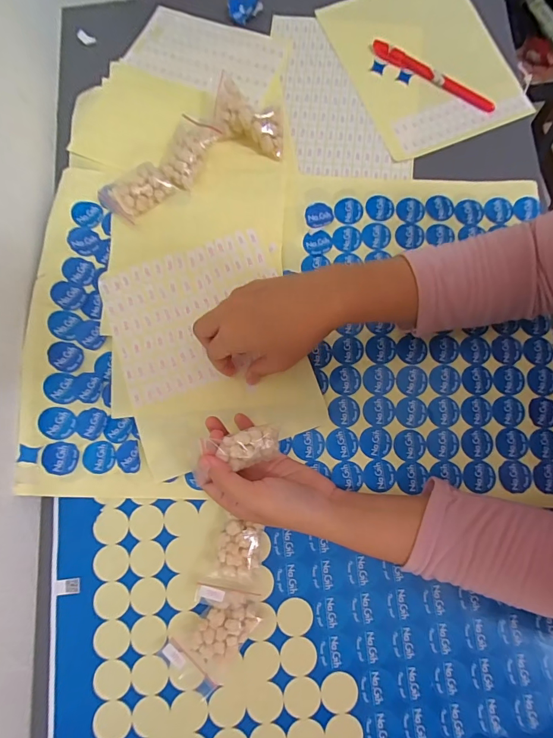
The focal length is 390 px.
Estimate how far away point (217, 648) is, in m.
0.30
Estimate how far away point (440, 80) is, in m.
0.41
